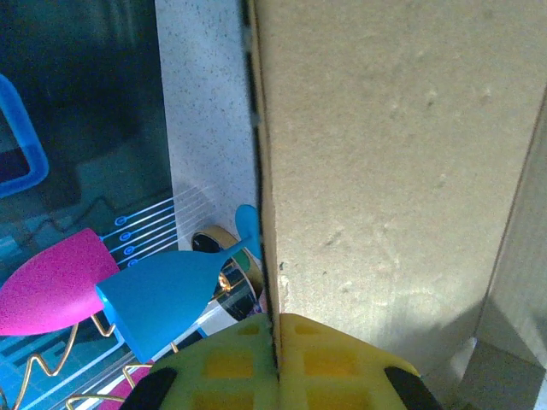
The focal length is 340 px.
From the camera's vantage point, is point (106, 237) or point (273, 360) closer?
point (273, 360)

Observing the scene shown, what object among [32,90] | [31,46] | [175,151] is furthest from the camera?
[175,151]

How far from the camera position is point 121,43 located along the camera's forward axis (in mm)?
334

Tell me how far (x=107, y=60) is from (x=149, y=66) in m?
0.046

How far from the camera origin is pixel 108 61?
1.102 ft

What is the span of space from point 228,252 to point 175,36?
0.225 meters

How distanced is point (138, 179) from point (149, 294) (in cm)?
22.6

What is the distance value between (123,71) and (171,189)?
0.200m

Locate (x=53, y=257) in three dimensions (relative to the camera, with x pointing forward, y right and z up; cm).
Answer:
(31.1, -20.8, -4.6)

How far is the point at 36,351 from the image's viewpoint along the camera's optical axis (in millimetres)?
530

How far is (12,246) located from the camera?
1.279 ft

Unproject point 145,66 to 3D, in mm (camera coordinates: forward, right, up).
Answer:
(365, -142, 157)

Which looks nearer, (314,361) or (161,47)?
(314,361)

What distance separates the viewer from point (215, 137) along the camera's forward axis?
0.358m

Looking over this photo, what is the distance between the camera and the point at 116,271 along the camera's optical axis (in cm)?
32.3

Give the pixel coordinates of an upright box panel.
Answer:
(384, 171)

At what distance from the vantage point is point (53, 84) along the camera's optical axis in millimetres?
315

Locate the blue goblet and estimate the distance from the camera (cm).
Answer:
[162,295], 28.5 cm

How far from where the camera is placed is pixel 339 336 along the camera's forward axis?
0.076 m
